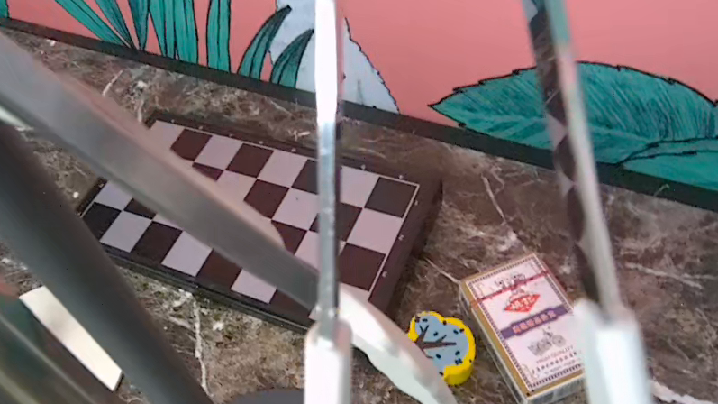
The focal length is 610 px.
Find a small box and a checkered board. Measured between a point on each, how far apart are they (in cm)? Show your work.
Small box: pixel (516, 300), depth ≈ 40.5 cm
Checkered board: pixel (264, 172), depth ≈ 49.8 cm
Gap in the image plane ≈ 19.7 cm
Depth gap = 49.8 − 40.5 = 9.3 cm
Straight-line distance = √(gap in the image plane² + depth gap²) = √(19.7² + 9.3²) = 21.8 cm
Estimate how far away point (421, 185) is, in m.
0.463
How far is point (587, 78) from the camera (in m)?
0.470
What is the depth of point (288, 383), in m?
0.418
